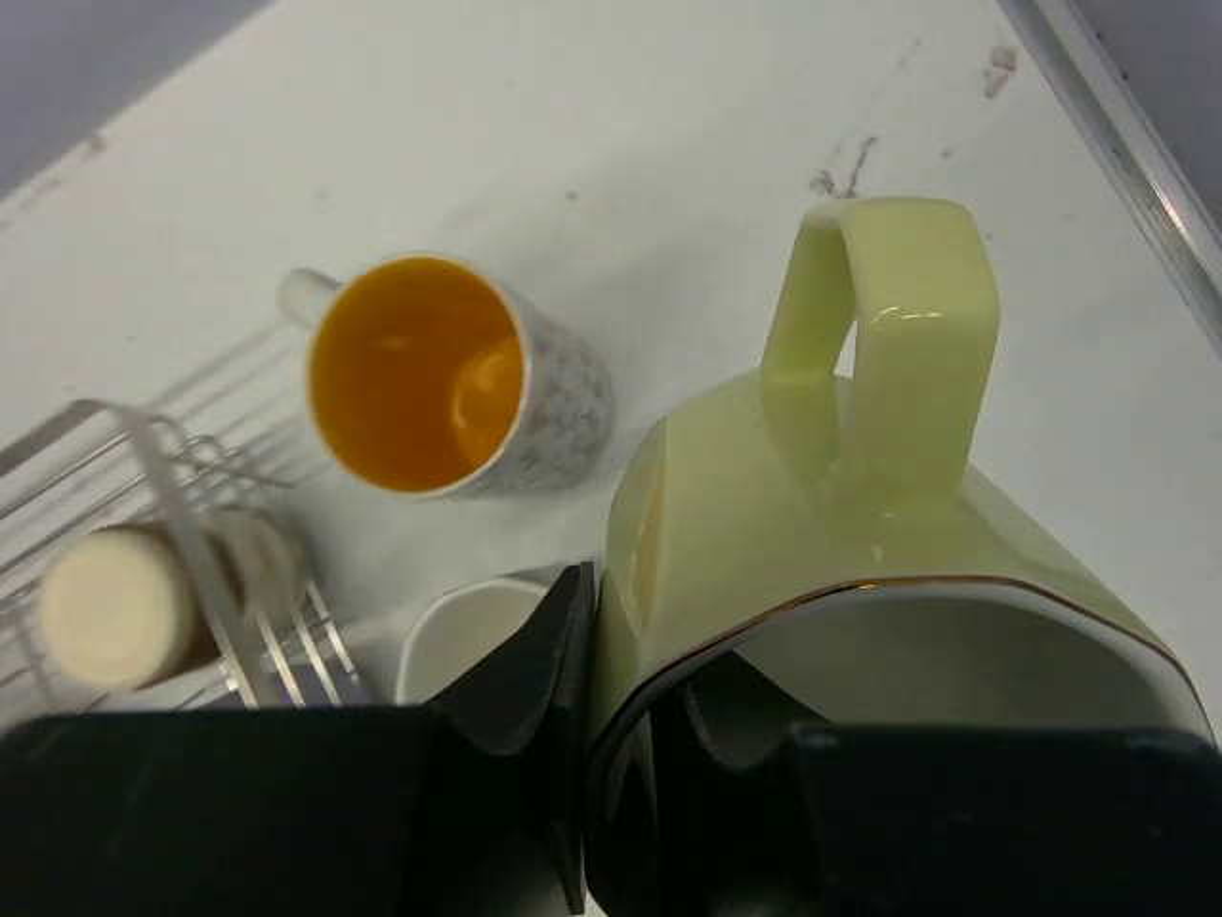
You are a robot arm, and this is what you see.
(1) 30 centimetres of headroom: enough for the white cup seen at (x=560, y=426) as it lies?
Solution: Yes
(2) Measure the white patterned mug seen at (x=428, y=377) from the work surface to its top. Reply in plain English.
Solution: As it sits, the white patterned mug seen at (x=428, y=377) is 12.3 centimetres tall.
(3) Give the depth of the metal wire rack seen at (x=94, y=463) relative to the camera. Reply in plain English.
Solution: Seen from the camera, the metal wire rack seen at (x=94, y=463) lies at a depth of 43.3 centimetres.
